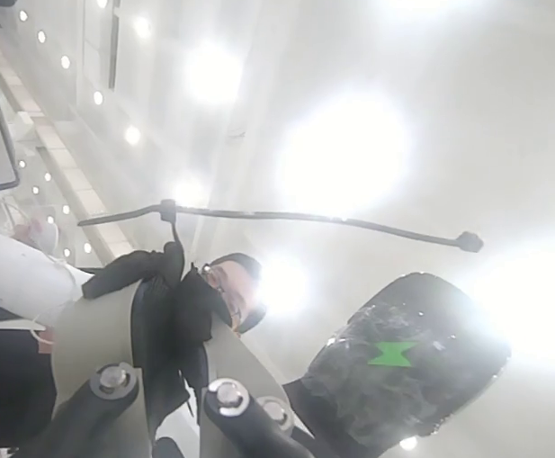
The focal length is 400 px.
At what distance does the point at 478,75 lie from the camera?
347.5 centimetres

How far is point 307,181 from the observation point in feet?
14.417

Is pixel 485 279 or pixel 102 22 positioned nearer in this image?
pixel 485 279

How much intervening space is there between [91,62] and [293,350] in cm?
508.4

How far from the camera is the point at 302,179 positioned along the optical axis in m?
4.427

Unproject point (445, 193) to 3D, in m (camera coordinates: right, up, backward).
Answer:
(1.235, 0.207, -3.665)

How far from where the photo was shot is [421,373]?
0.481m

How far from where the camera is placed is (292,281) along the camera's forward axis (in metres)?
4.564

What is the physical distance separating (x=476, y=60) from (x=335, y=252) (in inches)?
69.92

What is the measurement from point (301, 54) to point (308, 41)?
113 millimetres

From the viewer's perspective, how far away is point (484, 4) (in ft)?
11.207

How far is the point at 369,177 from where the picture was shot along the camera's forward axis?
13.234ft

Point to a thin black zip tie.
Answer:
(311, 216)

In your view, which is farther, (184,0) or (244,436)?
(184,0)

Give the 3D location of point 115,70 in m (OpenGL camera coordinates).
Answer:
(-2.401, 2.236, -5.833)

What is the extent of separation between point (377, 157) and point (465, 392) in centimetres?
361.5

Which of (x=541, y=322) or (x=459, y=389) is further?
(x=541, y=322)

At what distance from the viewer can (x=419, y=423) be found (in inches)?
18.61
